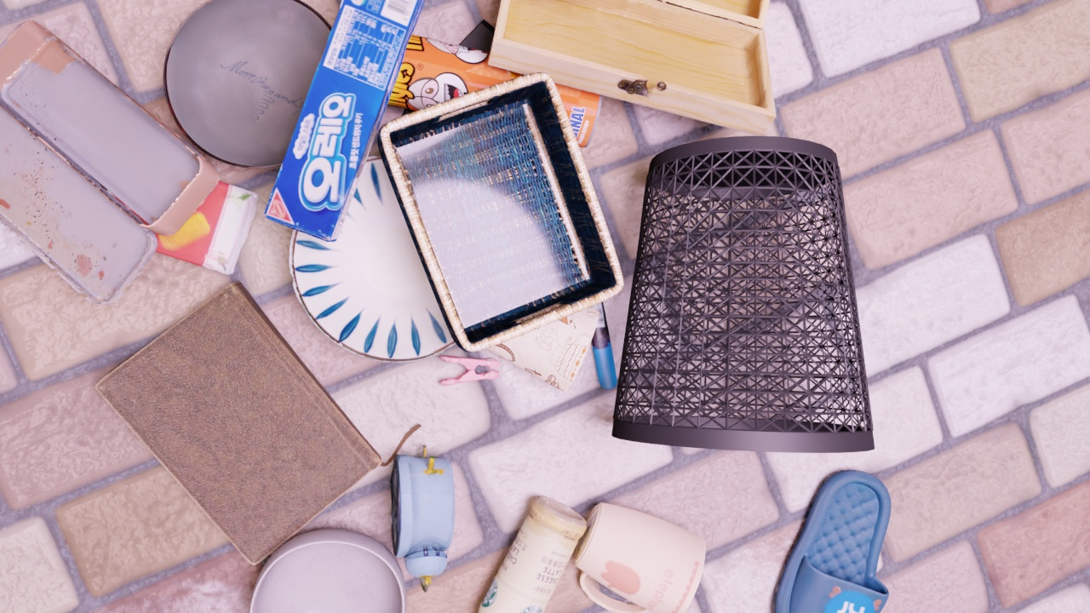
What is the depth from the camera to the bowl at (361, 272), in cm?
69.3
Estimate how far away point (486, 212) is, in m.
0.598
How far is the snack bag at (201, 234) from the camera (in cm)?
67.8
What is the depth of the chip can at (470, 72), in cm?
69.1
